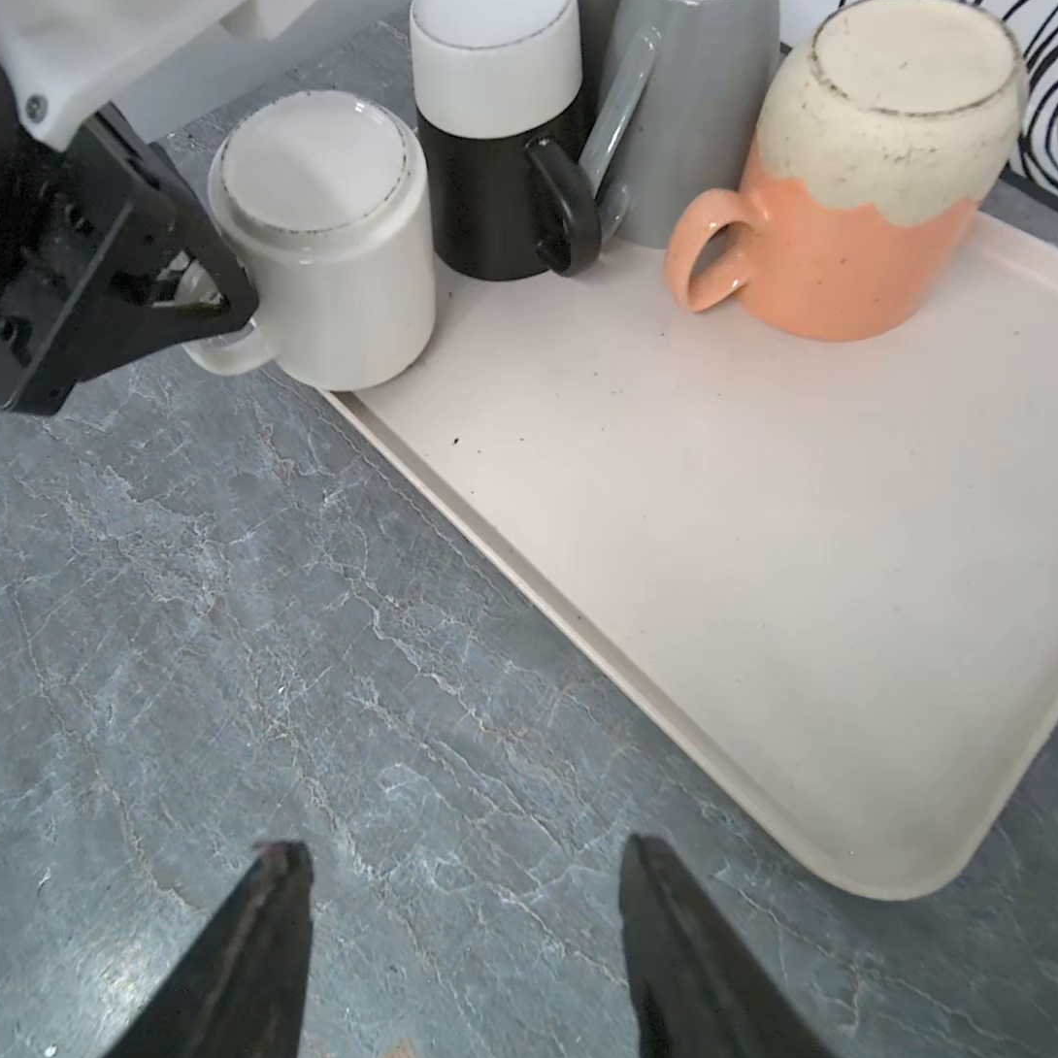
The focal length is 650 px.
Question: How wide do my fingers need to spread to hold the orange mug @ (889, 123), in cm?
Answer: 8.8 cm

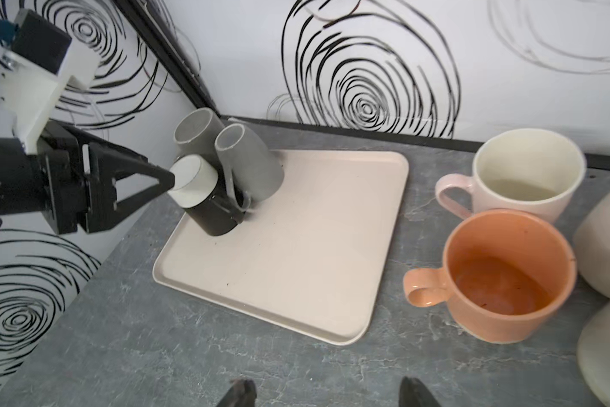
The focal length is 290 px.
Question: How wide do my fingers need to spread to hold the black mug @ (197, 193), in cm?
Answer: 7.0 cm

